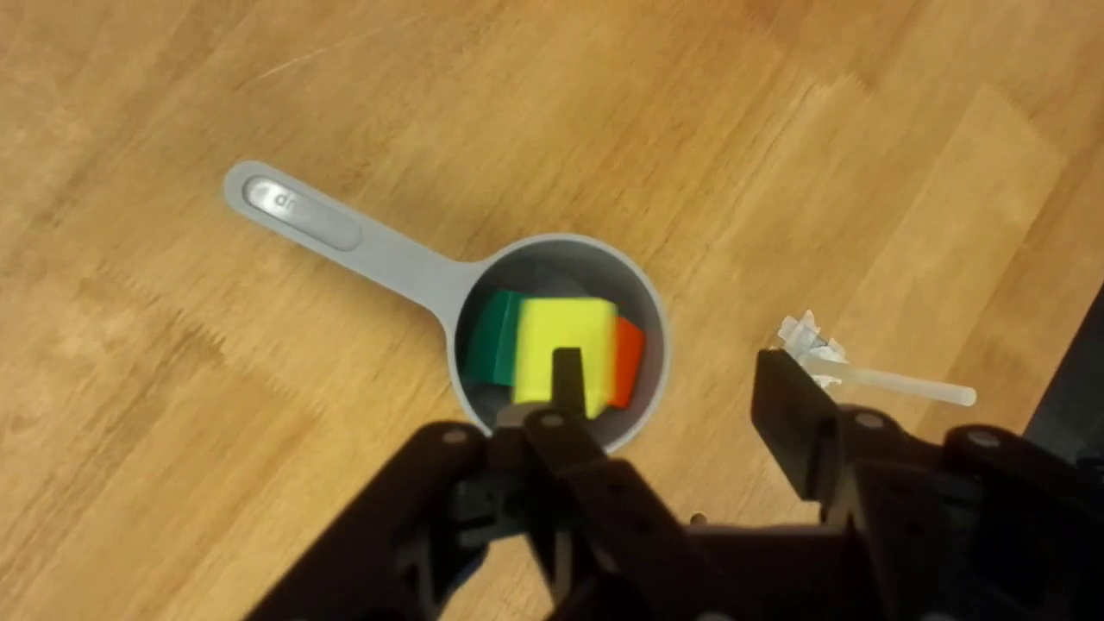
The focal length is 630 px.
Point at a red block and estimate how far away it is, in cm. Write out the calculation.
Pixel: (628, 363)
Opposite edges: (622, 408), (631, 322)
Size in the image = sqrt((631 - 622)^2 + (408 - 322)^2) = 86 px
Physical size ≈ 3.5 cm
Depth = focal length * physical size / size in the image = 630 * 3.5 / 86 = 25.6 cm
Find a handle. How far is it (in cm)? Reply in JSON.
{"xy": [380, 252], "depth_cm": 21.7}
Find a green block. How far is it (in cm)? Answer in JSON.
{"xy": [491, 340], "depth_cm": 25.2}
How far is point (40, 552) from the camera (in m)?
0.24
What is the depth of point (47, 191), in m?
0.24
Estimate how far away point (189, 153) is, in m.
0.25
